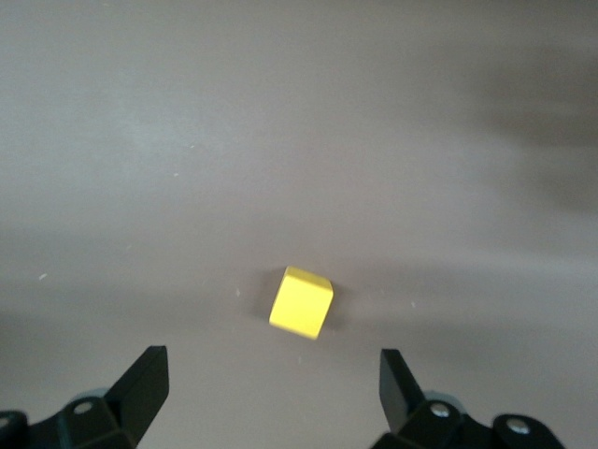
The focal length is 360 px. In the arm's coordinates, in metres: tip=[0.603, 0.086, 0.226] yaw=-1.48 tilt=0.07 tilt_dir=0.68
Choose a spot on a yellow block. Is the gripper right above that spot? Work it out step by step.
Yellow block: at (301, 302)
Spot straight below the gripper: (296, 277)
Gap right in the picture ≈ 0.004 m
Gap up in the picture ≈ -0.023 m
Picture right, in the arm's axes = (cos(yaw), sin(yaw)) = (cos(-1.48), sin(-1.48)) = (0.091, -0.996)
Picture up, in the arm's axes = (-sin(yaw), cos(yaw)) = (0.996, 0.091)
Move = gap right × picture right + gap up × picture up = 0.004 × (0.091, -0.996) + (-0.023) × (0.996, 0.091) = (-0.023, -0.006) m
New position = tip + move = (0.603, 0.086) + (-0.023, -0.006) = (0.580, 0.080) m
Distance to move = √((-0.023)² + (-0.006)²) = 0.024 m
Lined up (within 0.02 m)? 0.024 ≥ 0.02, so no
